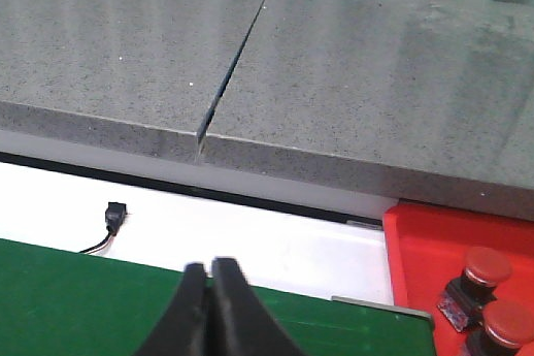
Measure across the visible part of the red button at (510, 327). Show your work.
Real size ≈ 3.4 cm
Opposite edges: (510, 302), (510, 348)
Size in the image = 348 - 302 = 46 px
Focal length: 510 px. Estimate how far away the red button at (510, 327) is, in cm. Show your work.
Distance = focal length * real size / size in the image = 510 * 3.4 / 46 = 37.7 cm
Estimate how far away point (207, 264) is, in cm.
51.9
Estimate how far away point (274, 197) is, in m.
0.584
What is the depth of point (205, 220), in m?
0.573
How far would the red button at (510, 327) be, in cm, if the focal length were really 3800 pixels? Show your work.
Distance = focal length * real size / size in the image = 3800 * 3.4 / 46 = 280.9 cm
